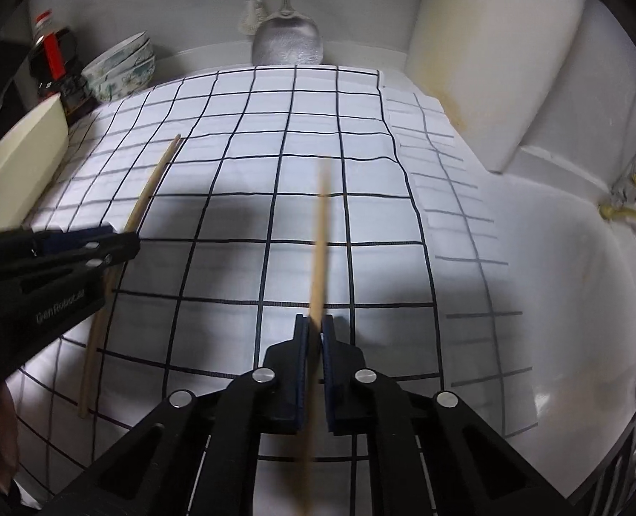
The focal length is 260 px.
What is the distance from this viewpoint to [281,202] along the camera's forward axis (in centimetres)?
16.7

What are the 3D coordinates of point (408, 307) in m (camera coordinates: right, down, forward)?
(0.049, 0.026, 0.133)

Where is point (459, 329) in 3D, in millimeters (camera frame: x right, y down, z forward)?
(80, 40, 129)

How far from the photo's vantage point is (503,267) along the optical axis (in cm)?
15.4

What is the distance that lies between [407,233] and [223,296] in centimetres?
11.4

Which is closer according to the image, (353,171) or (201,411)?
(201,411)

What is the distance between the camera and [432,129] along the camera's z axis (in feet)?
0.77

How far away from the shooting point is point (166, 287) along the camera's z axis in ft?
0.43

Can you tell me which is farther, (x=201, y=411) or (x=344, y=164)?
(x=344, y=164)

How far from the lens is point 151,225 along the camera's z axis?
0.15m

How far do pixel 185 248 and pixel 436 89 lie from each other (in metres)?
0.35

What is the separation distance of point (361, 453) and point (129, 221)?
0.20 meters

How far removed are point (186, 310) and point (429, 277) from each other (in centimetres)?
13.8

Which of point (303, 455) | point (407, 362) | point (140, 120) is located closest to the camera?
point (303, 455)

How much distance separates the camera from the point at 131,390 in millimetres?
99

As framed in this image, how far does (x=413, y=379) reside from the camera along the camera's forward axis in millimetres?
113

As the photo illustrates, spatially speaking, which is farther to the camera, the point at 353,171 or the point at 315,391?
the point at 353,171

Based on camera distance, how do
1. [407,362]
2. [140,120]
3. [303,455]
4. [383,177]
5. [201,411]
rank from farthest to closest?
1. [140,120]
2. [383,177]
3. [407,362]
4. [303,455]
5. [201,411]

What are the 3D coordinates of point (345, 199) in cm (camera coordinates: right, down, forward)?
(1.8, -3.8, 16.9)

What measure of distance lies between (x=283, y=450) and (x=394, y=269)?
0.364ft

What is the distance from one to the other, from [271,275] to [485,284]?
13.5 cm

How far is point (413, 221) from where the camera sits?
16.1cm

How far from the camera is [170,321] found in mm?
122
